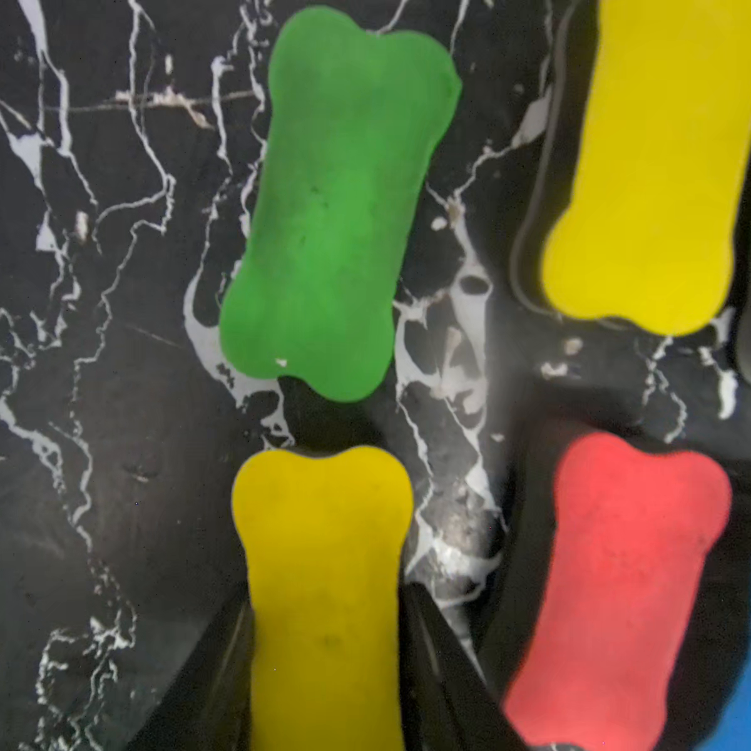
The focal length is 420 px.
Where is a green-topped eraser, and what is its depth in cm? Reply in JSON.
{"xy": [331, 202], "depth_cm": 8.6}
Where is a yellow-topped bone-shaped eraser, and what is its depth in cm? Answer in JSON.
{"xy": [321, 552], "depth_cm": 8.5}
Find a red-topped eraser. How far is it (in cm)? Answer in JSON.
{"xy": [629, 586], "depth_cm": 9.6}
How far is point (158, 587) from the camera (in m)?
0.116
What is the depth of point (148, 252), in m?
0.107
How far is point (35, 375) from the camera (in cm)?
11.1
